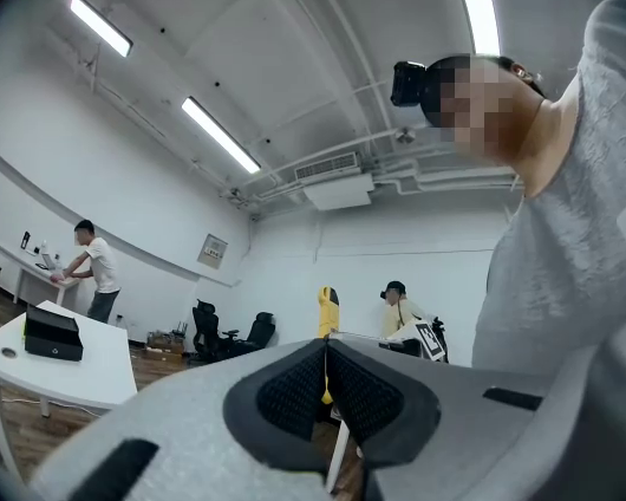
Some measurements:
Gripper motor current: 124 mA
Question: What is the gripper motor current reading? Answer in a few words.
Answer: 124 mA

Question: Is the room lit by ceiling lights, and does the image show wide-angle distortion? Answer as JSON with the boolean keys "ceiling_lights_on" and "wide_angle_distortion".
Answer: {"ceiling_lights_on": true, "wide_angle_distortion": true}

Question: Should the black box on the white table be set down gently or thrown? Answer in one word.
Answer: Gently

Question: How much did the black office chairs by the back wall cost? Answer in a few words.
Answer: Can't tell from the photo.

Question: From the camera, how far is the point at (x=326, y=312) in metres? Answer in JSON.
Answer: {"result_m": 0.21}

